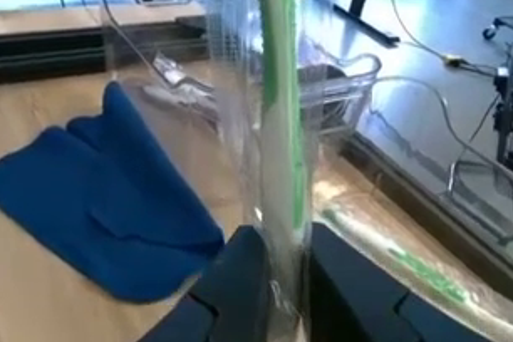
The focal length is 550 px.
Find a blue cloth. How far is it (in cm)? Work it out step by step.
Pixel: (114, 200)
Edges: (50, 251), (173, 165)
Apparent span = √((173 − 50)² + (251 − 165)²) = 150 px
Real span ≈ 11.3 cm
Distance = focal length × real span / apparent span = 550 × 11.3 / 150 = 41.4 cm
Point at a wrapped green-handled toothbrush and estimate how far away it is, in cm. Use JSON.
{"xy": [265, 34], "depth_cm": 9.7}
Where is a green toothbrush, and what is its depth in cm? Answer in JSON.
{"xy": [451, 289], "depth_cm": 37.8}
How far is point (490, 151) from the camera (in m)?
2.277
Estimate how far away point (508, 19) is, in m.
3.548
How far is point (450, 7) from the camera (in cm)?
387.0
